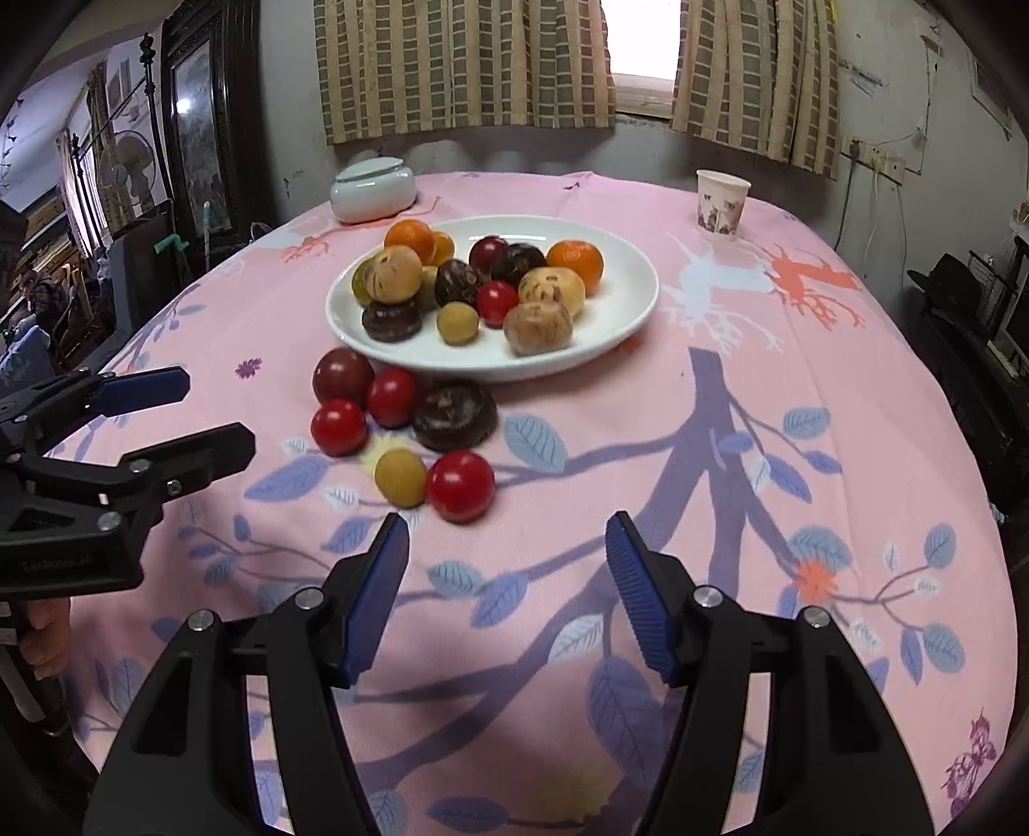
- If a card slides sideways across the lens and the paper cup is still visible after the small yellow fruit seen at (402, 474) is hidden, which side did the card come from, left or right?
= left
- Supposing the image were spun a quarter turn four times, would the paper cup lie to the right or left of the red tomato seen at (462, 486)?
= right
- If the camera's view of one object were obstructed by the other after lining them up, which would be getting obstructed, the paper cup or the red tomato seen at (462, 486)?
= the paper cup
- If the paper cup and the red tomato seen at (462, 486) were towed in a line straight toward the camera, would the red tomato seen at (462, 486) be in front?
= yes
